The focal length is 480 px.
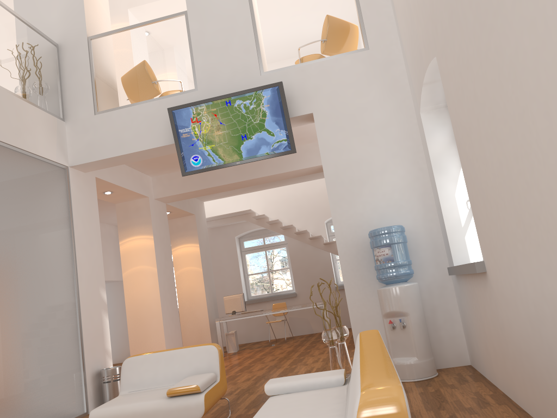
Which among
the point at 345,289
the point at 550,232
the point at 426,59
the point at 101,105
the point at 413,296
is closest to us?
the point at 550,232

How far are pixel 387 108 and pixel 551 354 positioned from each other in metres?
3.54

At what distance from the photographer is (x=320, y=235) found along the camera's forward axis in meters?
10.7

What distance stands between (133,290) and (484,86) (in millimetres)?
6793

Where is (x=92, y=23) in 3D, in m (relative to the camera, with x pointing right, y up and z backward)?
(-2.53, 2.53, -6.57)

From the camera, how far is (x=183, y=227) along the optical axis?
1046 cm

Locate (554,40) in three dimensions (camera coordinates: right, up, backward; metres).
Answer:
(1.01, 0.62, -1.77)

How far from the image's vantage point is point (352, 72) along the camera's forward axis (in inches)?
220

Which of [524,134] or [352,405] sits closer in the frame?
[352,405]

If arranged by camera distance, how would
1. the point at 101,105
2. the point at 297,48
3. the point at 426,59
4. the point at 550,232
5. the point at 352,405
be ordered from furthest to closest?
the point at 101,105 → the point at 297,48 → the point at 426,59 → the point at 550,232 → the point at 352,405

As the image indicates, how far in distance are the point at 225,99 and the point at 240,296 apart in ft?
17.8

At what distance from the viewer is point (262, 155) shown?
5568 mm

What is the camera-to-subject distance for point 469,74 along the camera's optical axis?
2.95m

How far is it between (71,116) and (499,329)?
5.46 m

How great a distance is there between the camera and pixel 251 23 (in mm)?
5922

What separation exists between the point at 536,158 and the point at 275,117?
365 cm

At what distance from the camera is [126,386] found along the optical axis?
4.27m

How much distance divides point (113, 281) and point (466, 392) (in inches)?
391

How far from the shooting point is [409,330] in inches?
182

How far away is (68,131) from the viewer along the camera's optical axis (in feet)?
20.3

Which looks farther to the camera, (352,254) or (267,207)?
(267,207)

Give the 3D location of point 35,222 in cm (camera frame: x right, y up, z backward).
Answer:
(-268, -15, -532)

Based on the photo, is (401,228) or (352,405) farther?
(401,228)
